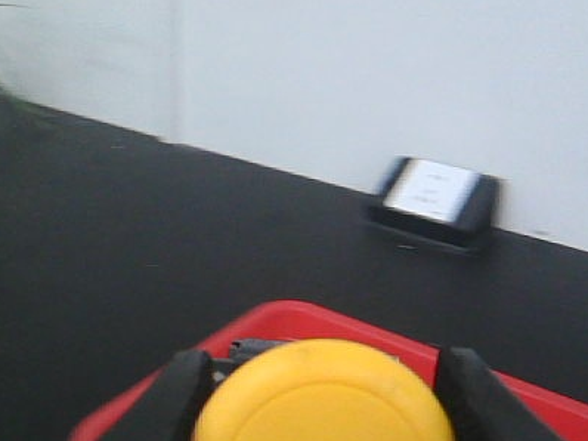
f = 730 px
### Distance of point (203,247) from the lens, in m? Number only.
0.873

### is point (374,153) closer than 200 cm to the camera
Yes.

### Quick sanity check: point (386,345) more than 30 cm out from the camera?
Yes.

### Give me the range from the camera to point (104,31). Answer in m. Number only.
1.277

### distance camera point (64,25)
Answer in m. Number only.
1.331

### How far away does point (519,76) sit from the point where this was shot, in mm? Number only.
876

